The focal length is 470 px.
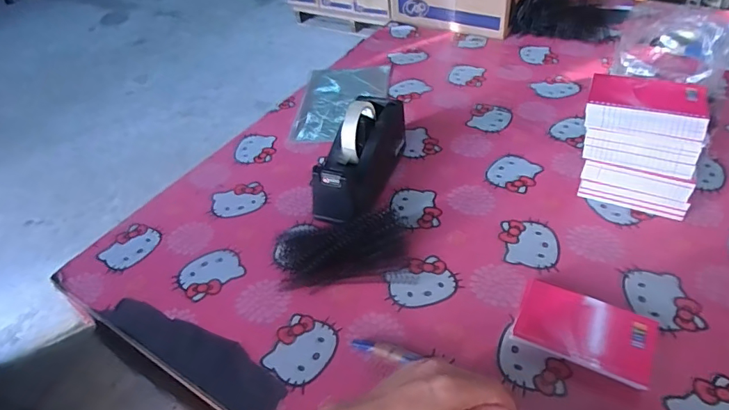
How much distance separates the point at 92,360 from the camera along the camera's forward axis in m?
1.55

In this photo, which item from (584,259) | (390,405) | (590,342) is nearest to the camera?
(390,405)

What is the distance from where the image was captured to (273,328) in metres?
0.55

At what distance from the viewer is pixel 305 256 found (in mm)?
594

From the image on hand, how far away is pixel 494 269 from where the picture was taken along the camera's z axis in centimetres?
58.6

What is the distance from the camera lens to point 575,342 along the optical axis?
18.85 inches

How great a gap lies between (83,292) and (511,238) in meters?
0.57

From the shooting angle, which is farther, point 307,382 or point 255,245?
point 255,245

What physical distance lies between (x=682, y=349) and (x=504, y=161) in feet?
1.16

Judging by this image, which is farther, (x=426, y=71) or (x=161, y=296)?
(x=426, y=71)

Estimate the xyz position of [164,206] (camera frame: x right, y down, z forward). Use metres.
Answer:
(-0.314, 0.002, 0.740)

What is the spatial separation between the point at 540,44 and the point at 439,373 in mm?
879

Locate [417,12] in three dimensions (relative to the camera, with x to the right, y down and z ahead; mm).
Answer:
(130, -469, 1129)

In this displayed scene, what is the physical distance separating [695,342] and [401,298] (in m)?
0.32

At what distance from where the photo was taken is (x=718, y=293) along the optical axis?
53.1cm

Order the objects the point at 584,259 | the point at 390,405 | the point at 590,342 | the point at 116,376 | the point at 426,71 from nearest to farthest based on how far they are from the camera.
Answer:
the point at 390,405, the point at 590,342, the point at 584,259, the point at 426,71, the point at 116,376

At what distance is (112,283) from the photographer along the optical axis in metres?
0.63

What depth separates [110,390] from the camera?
4.851ft

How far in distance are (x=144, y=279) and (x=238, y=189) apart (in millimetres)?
194

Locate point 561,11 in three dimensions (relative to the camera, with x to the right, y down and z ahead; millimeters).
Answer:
(435, -428, 1020)

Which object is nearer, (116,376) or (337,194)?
(337,194)

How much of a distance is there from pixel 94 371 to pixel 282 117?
117.6cm

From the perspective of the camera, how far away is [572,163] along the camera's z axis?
715 millimetres
